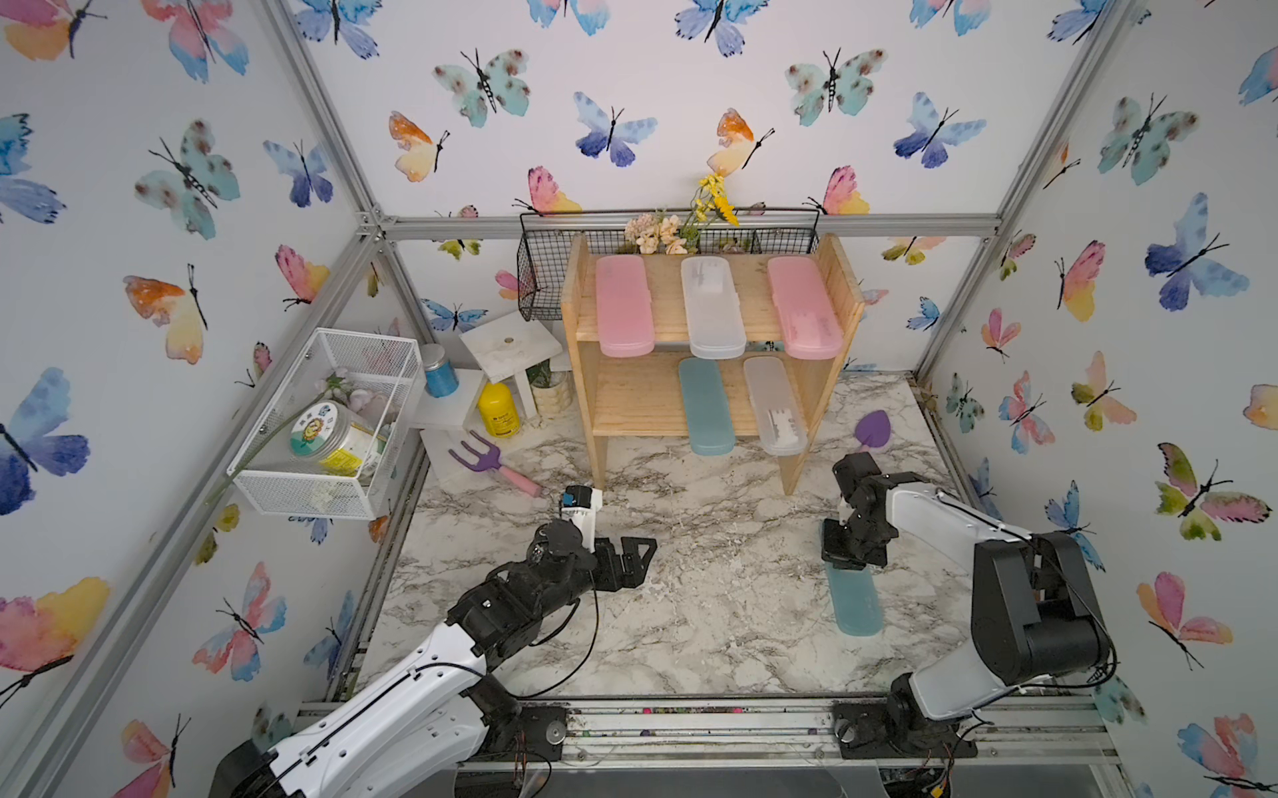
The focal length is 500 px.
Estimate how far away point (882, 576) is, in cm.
91.4
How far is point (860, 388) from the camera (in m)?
1.215
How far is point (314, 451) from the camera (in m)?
0.634
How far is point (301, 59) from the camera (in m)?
0.743
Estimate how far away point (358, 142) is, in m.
0.862
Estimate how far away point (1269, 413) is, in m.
0.545
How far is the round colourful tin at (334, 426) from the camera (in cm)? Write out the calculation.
Edge pixels: (334, 400), (334, 451)
Physical span ≈ 6.8 cm
Apparent span = 451 - 400 = 51 px
Depth = focal length * physical span / apparent span = 500 * 6.8 / 51 = 66.7 cm
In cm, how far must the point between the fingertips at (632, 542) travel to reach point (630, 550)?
9.9
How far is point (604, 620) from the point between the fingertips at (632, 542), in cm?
18.6
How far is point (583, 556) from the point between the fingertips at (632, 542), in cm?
19.1
